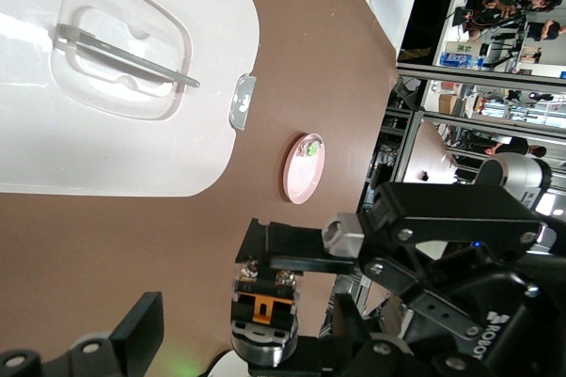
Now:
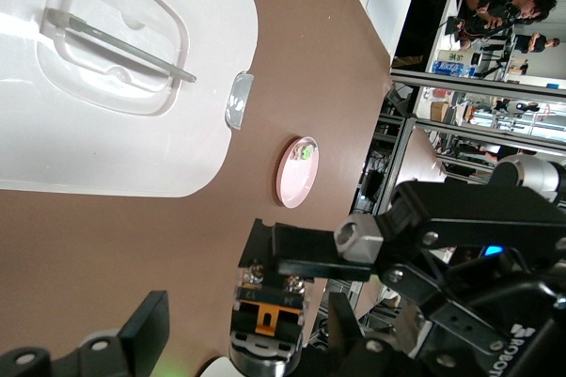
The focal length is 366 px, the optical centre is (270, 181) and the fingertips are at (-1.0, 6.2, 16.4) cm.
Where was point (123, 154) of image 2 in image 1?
[132, 157]
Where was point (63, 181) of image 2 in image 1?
[76, 184]
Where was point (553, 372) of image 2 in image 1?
[525, 355]
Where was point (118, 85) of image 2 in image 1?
[126, 92]
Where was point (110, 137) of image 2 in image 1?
[120, 142]
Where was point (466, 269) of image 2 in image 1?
[446, 261]
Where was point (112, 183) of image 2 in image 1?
[122, 185]
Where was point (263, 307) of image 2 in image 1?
[259, 298]
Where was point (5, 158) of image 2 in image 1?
[22, 164]
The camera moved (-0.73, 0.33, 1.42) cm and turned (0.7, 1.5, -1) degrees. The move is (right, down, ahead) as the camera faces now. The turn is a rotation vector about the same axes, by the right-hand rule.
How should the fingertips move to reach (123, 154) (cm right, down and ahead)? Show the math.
In image 1: (132, 157)
Lens distortion: small
Corrected for the turn = (132, 157) rotated by (-0.7, -1.5, 1) degrees = (121, 159)
Shift in y = 159 - 154 = 5 px, too small to triangulate
Estimated depth: about 30.6 cm
Right of the camera = (x - centre x) * depth / focal length = (123 - 270) * 30.6 / 366 = -12.3 cm
Down from the camera = (y - centre y) * depth / focal length = (154 - 181) * 30.6 / 366 = -2.3 cm
From the fingertips = (right, down, depth) - fingertips = (-12.3, -2.3, 30.6) - (-1.0, 6.2, 16.4) = (-11.3, -8.5, 14.2) cm
Would closing now pinch that exact spot? no
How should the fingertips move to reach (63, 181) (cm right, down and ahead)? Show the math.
In image 1: (76, 184)
Lens distortion: small
Corrected for the turn = (76, 184) rotated by (-0.7, -1.5, 1) degrees = (63, 185)
Shift in y = 185 - 181 = 4 px, too small to triangulate
Estimated depth: about 26.8 cm
Right of the camera: about -15.4 cm
Down from the camera: about 0.0 cm
From the fingertips = (right, down, depth) - fingertips = (-15.4, 0.0, 26.8) - (-1.0, 6.2, 16.4) = (-14.4, -6.2, 10.4) cm
Would closing now pinch that exact spot? no
